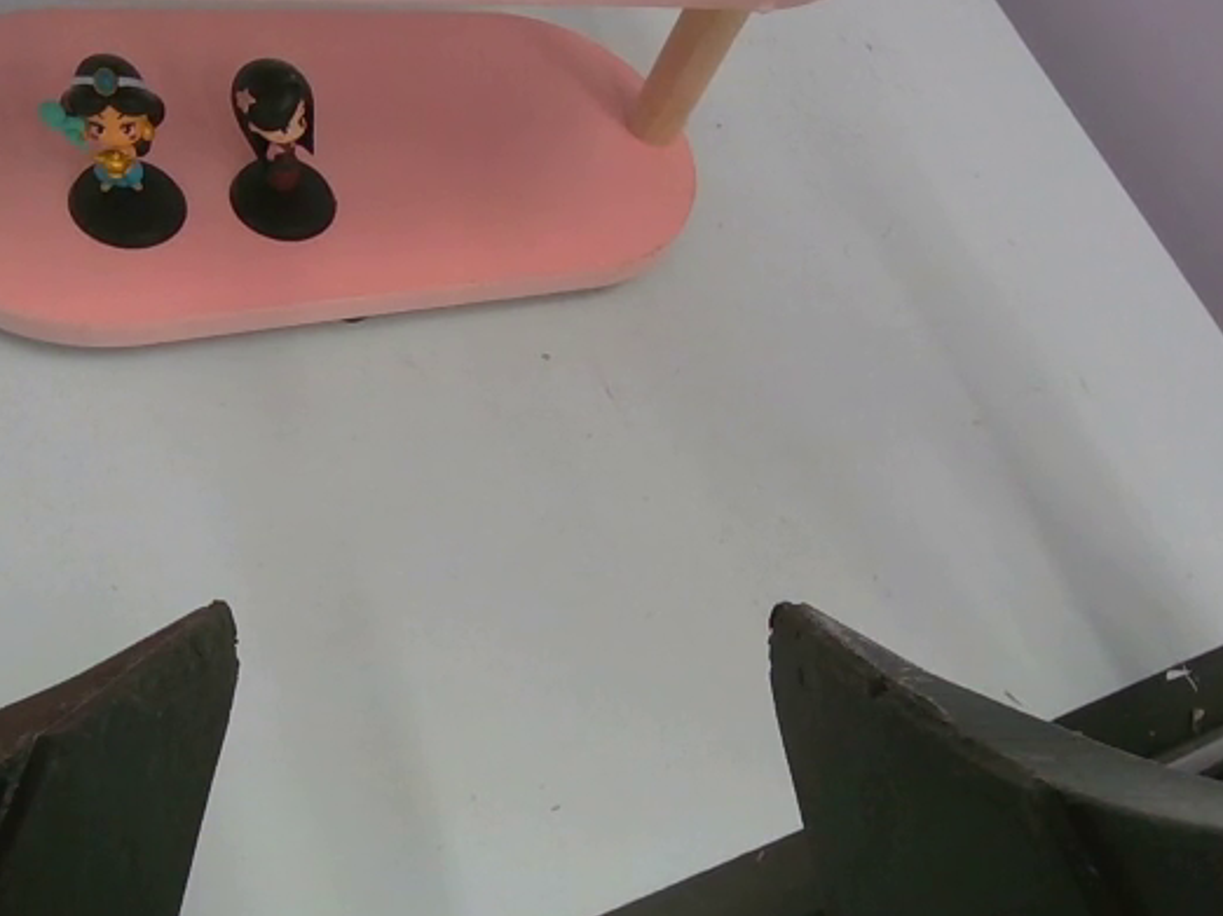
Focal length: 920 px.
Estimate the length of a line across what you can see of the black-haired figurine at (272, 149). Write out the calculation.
Actual size ≈ 7.2 cm
Edge pixels: (254, 63), (291, 239)
Size in the image = √((291 − 254)² + (239 − 63)²) = 180 px
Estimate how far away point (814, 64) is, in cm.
63.1
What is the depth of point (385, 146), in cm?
44.6
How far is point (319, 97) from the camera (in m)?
0.446
